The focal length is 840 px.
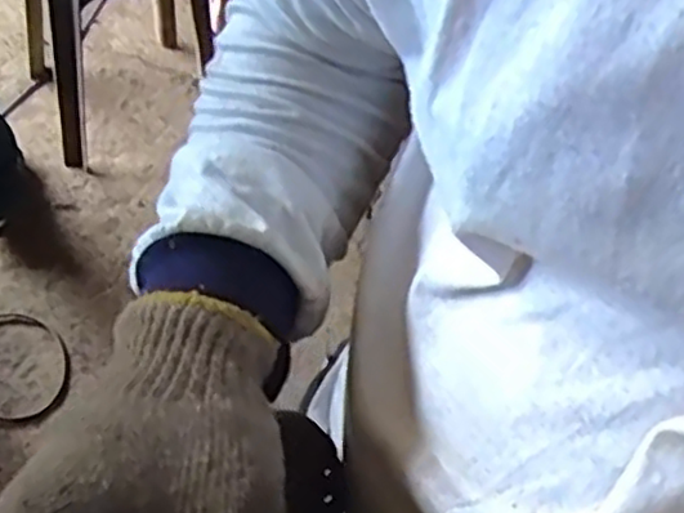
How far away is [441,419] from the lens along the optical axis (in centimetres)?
30.2

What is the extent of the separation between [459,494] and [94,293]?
1251 millimetres

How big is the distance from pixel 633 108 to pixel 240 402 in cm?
15.2

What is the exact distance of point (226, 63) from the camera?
1.252 feet

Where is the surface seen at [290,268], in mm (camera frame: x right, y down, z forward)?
(-20, 5, 330)

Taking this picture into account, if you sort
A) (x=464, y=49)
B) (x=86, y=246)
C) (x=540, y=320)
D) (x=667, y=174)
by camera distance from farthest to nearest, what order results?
(x=86, y=246) > (x=540, y=320) > (x=464, y=49) > (x=667, y=174)

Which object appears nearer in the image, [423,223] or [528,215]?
[528,215]

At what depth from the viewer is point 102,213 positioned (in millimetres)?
1542

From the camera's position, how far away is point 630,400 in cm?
25.6

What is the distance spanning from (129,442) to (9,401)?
3.779 ft

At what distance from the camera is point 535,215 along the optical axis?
0.807 feet

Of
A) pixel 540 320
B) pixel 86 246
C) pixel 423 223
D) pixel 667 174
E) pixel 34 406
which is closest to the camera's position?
pixel 667 174

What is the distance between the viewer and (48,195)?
5.069 feet

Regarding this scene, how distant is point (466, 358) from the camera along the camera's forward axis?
11.87 inches

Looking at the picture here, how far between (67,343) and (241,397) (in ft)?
3.863

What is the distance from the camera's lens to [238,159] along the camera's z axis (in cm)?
34.6

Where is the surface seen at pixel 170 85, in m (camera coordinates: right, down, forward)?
(-0.368, -0.367, 1.763)

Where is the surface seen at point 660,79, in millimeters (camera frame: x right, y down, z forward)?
(72, -41, 199)

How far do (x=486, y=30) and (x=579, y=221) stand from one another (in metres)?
0.058

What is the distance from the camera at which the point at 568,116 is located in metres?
0.221

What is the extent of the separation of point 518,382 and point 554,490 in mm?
34

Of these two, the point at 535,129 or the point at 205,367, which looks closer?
the point at 535,129

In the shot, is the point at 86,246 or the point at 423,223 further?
the point at 86,246
